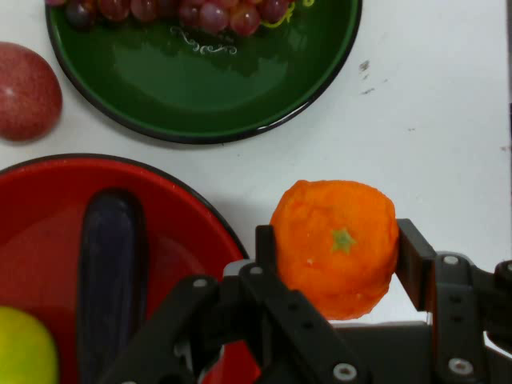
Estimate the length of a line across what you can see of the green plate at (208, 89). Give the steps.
Physical span ~ 18.3 cm
Opposite edges: (67, 75), (339, 70)
Span in the image = sqrt((339 - 67)**2 + (75 - 70)**2) = 272 px
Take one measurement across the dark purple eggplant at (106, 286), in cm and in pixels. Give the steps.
Physical span ~ 4.1 cm
Opposite edges: (77, 286), (146, 288)
Span in the image = sqrt((146 - 77)**2 + (288 - 286)**2) = 69 px
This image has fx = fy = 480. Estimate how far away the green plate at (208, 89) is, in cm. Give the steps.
Distance from the camera = focal length * physical span / span in the image = 480 * 18.3 / 272 = 32.3 cm
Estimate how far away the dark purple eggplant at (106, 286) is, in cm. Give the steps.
Distance from the camera = focal length * physical span / span in the image = 480 * 4.1 / 69 = 28.5 cm
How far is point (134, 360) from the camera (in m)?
0.105
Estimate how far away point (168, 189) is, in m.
0.306
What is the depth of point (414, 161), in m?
0.350
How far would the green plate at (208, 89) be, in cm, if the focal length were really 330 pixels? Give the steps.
Distance from the camera = focal length * physical span / span in the image = 330 * 18.3 / 272 = 22.2 cm
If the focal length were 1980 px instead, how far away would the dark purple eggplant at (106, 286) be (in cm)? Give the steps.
Distance from the camera = focal length * physical span / span in the image = 1980 * 4.1 / 69 = 117.7 cm
